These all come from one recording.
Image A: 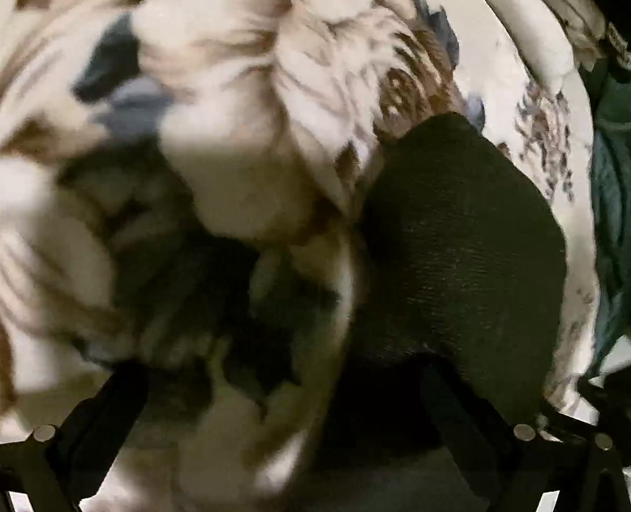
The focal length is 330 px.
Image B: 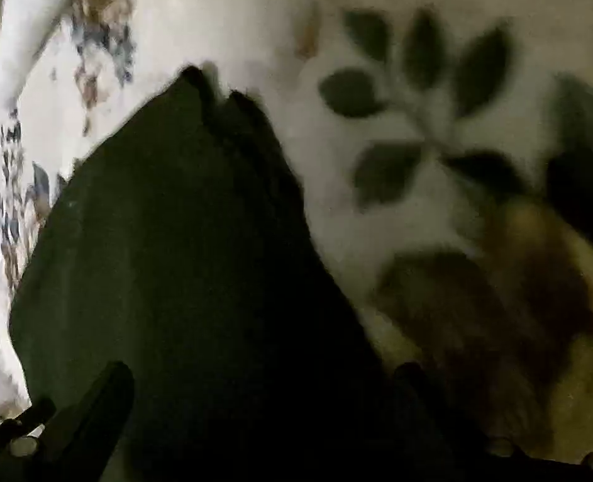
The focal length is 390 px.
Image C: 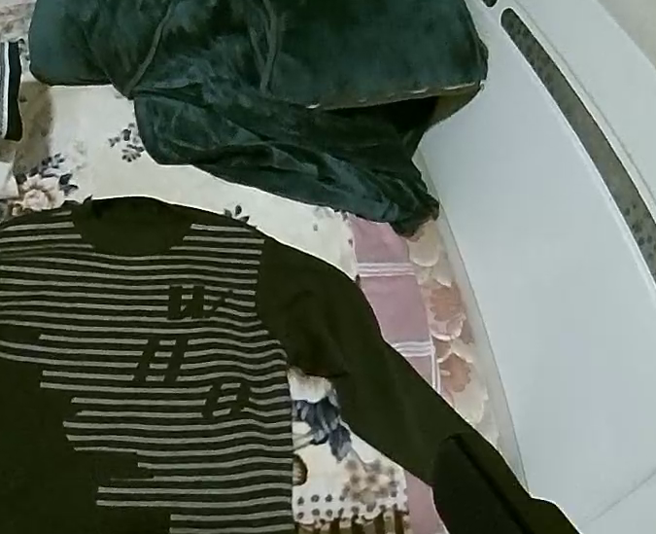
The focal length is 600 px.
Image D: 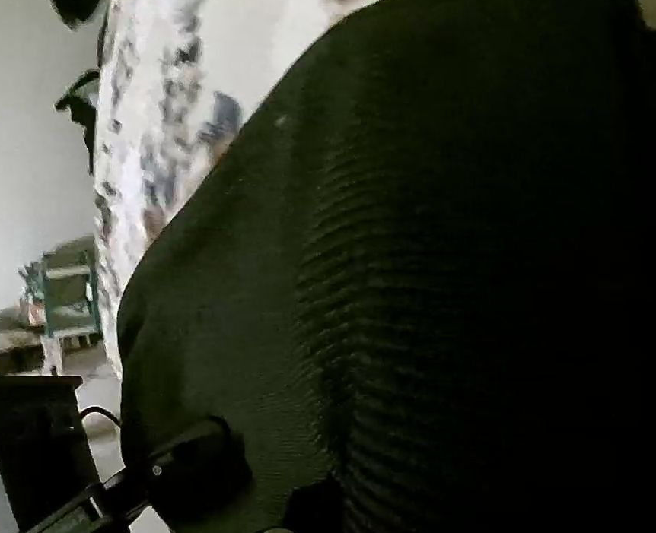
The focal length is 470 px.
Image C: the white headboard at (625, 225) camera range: 28.8 inches
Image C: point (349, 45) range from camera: 38.8 inches
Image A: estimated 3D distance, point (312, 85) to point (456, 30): 6.5 inches
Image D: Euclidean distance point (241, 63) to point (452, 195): 10.0 inches
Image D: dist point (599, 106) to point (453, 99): 1.3 inches
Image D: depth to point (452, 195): 3.6 inches
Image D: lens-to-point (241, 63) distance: 11.6 inches
